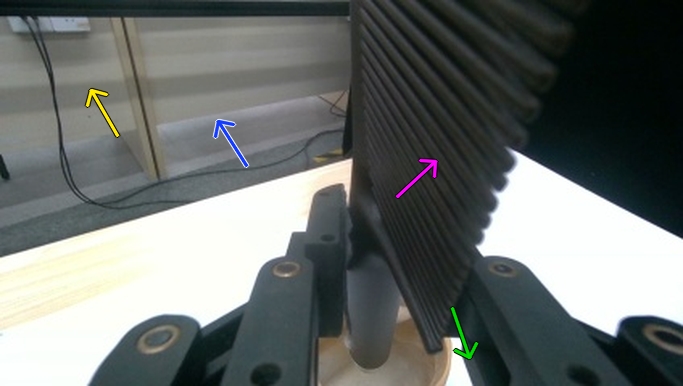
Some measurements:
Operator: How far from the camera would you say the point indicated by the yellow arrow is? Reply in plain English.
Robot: 108.3 centimeters or so.
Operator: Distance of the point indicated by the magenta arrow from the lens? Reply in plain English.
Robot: Maybe 6.0 centimeters.
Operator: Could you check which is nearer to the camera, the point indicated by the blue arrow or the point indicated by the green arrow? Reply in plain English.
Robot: The point indicated by the green arrow sits closer.
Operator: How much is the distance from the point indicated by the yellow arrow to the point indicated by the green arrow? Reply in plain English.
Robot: Roughly 134.3 centimeters in a straight line.
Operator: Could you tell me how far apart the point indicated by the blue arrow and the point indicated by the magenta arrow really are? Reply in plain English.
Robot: That's roughly 186.6 centimeters.
